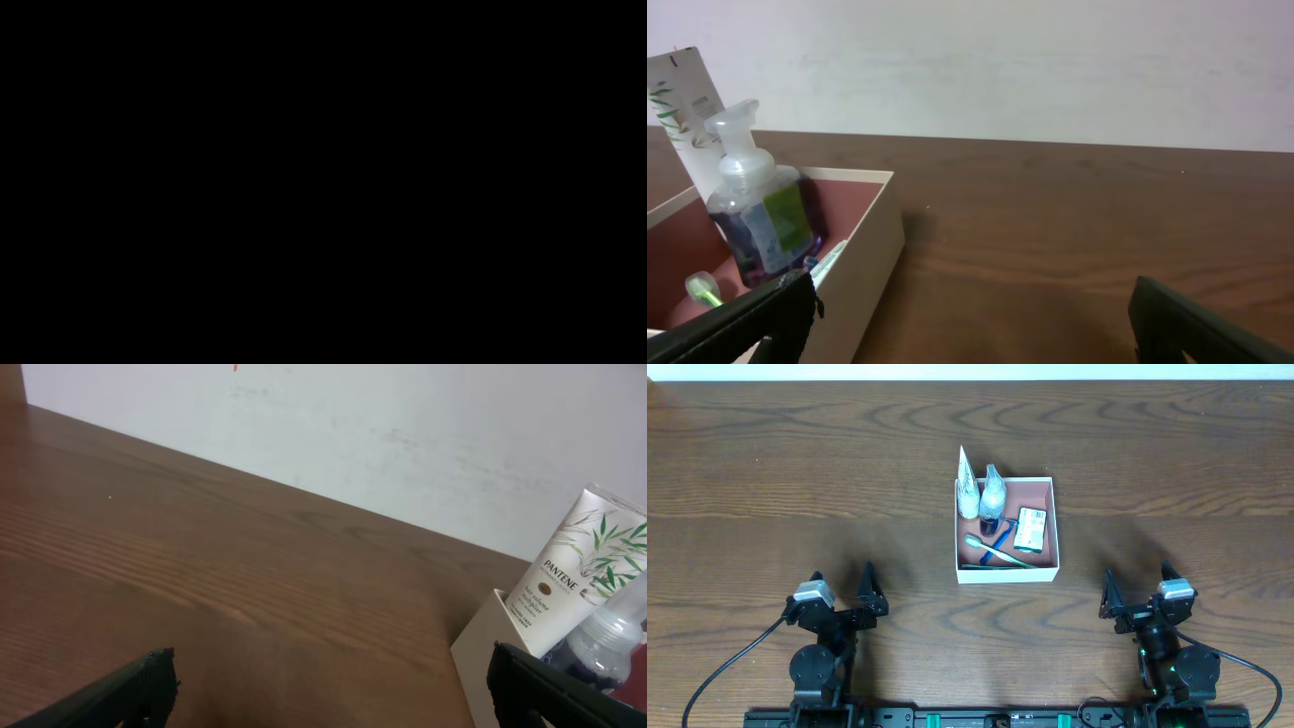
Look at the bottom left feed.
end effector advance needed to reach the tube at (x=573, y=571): 15.0 cm
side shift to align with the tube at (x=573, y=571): Right 19.4 cm
